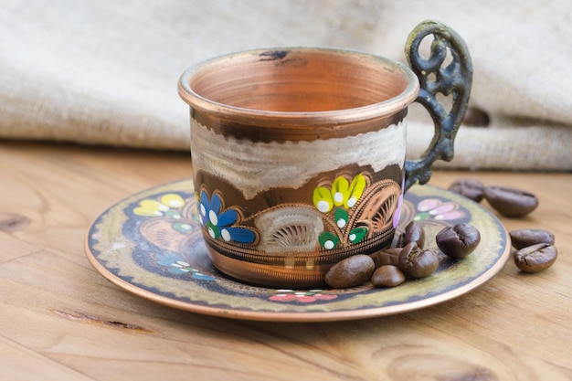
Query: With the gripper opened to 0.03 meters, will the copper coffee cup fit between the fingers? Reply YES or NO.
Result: NO
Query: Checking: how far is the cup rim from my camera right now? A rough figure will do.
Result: 0.31 meters
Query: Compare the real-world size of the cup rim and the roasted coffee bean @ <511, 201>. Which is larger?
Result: the cup rim
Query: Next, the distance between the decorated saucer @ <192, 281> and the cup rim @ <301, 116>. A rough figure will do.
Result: 0.05 meters
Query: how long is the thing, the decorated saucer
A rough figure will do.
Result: 0.11 meters
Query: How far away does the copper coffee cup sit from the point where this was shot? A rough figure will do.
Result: 0.31 meters
